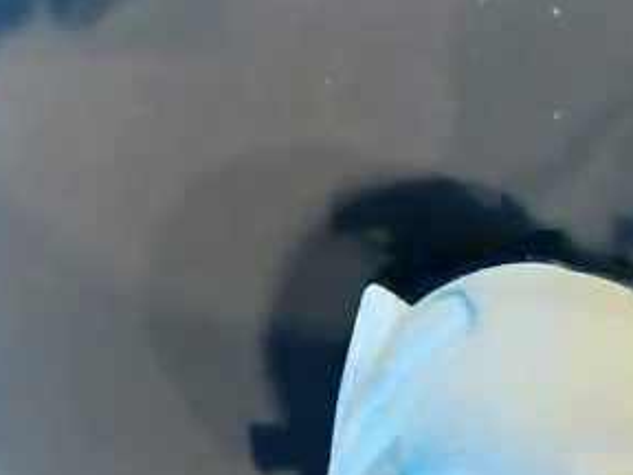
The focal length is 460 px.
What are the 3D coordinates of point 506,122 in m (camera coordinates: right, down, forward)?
(0.061, -0.042, 0.145)

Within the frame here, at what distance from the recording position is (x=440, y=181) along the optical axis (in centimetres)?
14.8

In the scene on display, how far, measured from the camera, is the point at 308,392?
15.1 cm

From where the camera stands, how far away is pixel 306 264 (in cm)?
15.4

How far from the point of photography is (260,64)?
0.537ft

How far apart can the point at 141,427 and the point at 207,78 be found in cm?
13.2

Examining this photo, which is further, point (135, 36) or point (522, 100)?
point (135, 36)

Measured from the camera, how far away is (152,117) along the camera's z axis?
171 mm

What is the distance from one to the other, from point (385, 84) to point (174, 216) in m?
0.09

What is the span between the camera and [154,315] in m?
0.16

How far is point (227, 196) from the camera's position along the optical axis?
0.16 metres

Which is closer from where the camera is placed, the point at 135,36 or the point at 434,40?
the point at 434,40

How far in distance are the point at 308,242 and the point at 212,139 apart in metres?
0.05

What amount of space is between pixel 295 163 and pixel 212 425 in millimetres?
95

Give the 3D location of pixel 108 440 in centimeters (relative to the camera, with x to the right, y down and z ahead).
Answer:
(-9.1, 7.4, 16.6)

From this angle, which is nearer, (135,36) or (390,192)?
(390,192)

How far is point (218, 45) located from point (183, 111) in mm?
28

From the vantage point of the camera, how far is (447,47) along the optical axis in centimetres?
15.1

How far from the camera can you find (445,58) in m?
0.15

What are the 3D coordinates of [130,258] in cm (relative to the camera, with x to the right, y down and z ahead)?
(-7.1, 0.4, 16.8)

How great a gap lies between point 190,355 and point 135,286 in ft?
0.11
